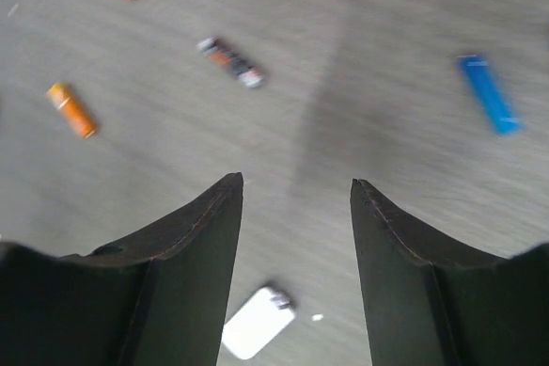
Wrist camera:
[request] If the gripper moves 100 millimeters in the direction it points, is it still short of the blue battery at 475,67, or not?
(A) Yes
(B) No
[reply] (B)
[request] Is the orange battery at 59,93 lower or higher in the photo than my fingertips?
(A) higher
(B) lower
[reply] (A)
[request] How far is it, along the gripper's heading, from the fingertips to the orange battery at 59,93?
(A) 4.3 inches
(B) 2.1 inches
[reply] (A)
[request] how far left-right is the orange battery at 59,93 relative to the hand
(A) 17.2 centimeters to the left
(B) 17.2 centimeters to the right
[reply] (A)
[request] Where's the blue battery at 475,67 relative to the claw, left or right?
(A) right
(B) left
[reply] (A)
